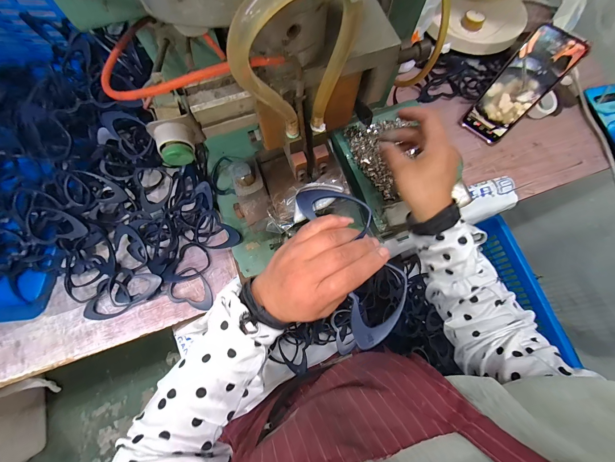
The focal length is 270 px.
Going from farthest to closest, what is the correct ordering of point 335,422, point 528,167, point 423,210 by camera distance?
1. point 528,167
2. point 423,210
3. point 335,422

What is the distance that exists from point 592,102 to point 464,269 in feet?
1.711

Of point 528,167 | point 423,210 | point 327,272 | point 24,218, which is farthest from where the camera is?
point 528,167

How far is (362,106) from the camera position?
35.2cm

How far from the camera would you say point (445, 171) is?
275 mm

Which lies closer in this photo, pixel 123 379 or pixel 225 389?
pixel 225 389

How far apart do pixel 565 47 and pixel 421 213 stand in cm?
35.6

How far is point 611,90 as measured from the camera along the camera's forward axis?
1.704 ft

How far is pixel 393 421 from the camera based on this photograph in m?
0.233

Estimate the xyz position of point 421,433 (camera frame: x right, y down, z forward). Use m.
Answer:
(0.092, 0.162, 0.217)

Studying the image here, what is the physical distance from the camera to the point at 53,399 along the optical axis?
39.75 inches

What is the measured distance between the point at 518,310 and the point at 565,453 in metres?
0.164

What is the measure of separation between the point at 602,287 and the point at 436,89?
0.918 metres

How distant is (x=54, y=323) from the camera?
0.416 m

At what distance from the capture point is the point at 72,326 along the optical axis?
41.6 centimetres

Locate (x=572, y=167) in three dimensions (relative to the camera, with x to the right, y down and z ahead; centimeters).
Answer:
(48.2, -11.4, 49.2)

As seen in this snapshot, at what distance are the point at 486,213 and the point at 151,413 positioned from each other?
55.3 centimetres

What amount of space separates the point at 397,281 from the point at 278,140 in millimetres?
515

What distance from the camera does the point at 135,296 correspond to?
418mm

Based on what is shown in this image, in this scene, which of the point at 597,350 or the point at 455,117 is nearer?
the point at 455,117

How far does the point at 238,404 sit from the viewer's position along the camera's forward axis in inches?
10.60

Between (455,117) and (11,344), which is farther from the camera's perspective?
(455,117)

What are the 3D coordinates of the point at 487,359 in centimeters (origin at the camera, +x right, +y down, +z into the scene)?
(20.5, 14.6, 30.9)
